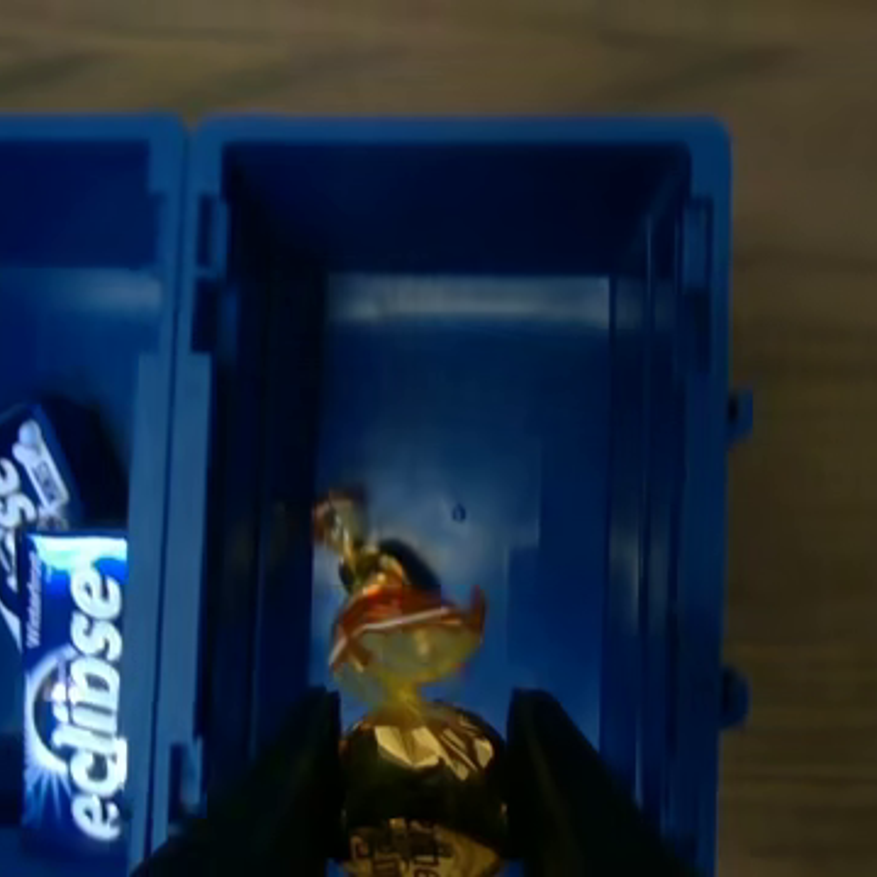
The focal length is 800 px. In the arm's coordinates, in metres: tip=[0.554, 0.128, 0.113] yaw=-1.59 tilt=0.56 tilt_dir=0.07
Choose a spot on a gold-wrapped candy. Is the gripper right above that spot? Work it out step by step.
Gold-wrapped candy: pixel (420, 780)
Where the gripper would land: (439, 691)
Error right in the image ~ -0.001 m
Error up in the image ~ -0.006 m
Image right, in the arm's axes = (cos(yaw), sin(yaw)) = (cos(-1.59), sin(-1.59)) = (-0.019, -1.000)
Image up, in the arm's axes = (-sin(yaw), cos(yaw)) = (1.000, -0.019)
Move = error right * image right + error up * image up = -0.001 * (-0.019, -1.000) + (-0.006) * (1.000, -0.019) = (-0.006, 0.001) m
Target = tip + move = (0.554, 0.128) + (-0.006, 0.001) = (0.548, 0.129) m
Distance to move = sqrt((-0.006)**2 + 0.001**2) = 0.006 m
Lined up (within 0.02 m)? 0.006 < 0.02, so yes
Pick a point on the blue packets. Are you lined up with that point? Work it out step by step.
Blue packets: pixel (52, 658)
Where the gripper would land: (439, 691)
Error right in the image ~ -0.093 m
Error up in the image ~ -0.016 m (measured parallel to the ground, though from here the point appears above the landing spot)
Image right, in the arm's axes = (cos(yaw), sin(yaw)) = (cos(-1.59), sin(-1.59)) = (-0.019, -1.000)
Image up, in the arm's axes = (-sin(yaw), cos(yaw)) = (1.000, -0.019)
Move = error right * image right + error up * image up = -0.093 * (-0.019, -1.000) + (-0.016) * (1.000, -0.019) = (-0.014, 0.093) m
Target = tip + move = (0.554, 0.128) + (-0.014, 0.093) = (0.540, 0.221) m
Distance to move = sqrt((-0.014)**2 + 0.093**2) = 0.094 m
Lined up (within 0.02 m)? 0.094 >= 0.02, so no
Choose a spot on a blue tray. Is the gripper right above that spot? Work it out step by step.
Blue tray: pixel (705, 366)
Where the gripper would land: (439, 691)
Error right in the image ~ 0.045 m
Error up in the image ~ 0.049 m
Image right, in the arm's axes = (cos(yaw), sin(yaw)) = (cos(-1.59), sin(-1.59)) = (-0.019, -1.000)
Image up, in the arm's axes = (-sin(yaw), cos(yaw)) = (1.000, -0.019)
Move = error right * image right + error up * image up = 0.045 * (-0.019, -1.000) + 0.049 * (1.000, -0.019) = (0.048, -0.046) m
Target = tip + move = (0.554, 0.128) + (0.048, -0.046) = (0.602, 0.082) m
Distance to move = sqrt(0.048**2 + (-0.046)**2) = 0.066 m
Lined up (within 0.02 m)? 0.066 >= 0.02, so no
